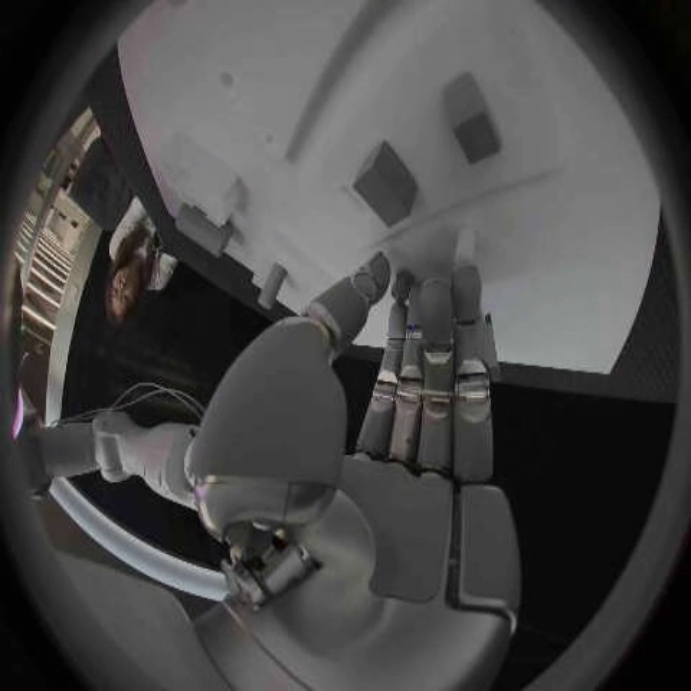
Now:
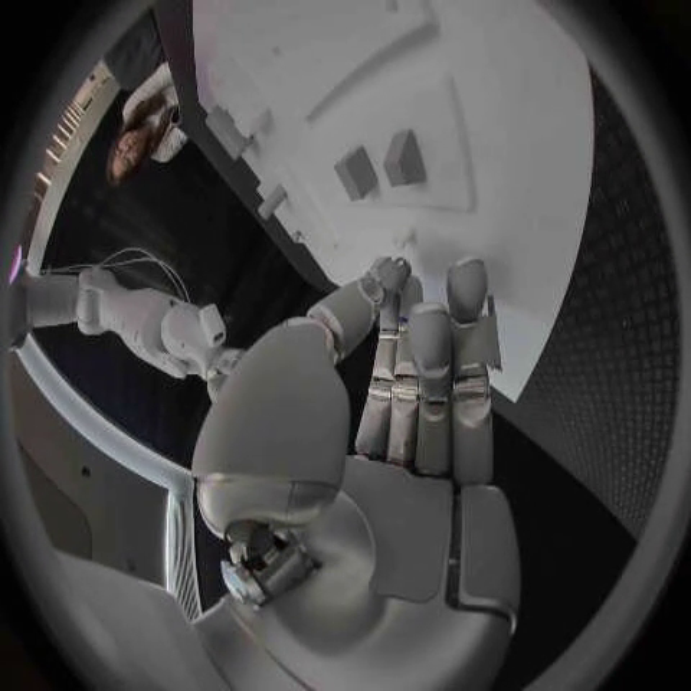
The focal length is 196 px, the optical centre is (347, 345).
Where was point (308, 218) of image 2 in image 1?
[317, 285]
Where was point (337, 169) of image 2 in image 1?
[356, 185]
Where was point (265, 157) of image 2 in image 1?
[251, 240]
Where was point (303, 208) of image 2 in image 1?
[308, 276]
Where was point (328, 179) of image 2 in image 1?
[333, 224]
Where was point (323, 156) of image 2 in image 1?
[320, 195]
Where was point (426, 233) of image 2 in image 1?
[485, 229]
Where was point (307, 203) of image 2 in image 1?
[312, 269]
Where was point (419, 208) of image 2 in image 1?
[472, 197]
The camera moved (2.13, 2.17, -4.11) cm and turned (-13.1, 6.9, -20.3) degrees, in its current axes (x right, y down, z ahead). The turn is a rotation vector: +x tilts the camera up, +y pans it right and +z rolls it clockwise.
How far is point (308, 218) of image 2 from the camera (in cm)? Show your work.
Match in image 1: (317, 285)
Lens distortion: too large to triangulate
Depth by eye ≈ 22.2 cm
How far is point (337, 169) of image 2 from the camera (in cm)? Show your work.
Match in image 1: (356, 185)
Lens distortion: too large to triangulate
Depth by eye ≈ 9.5 cm
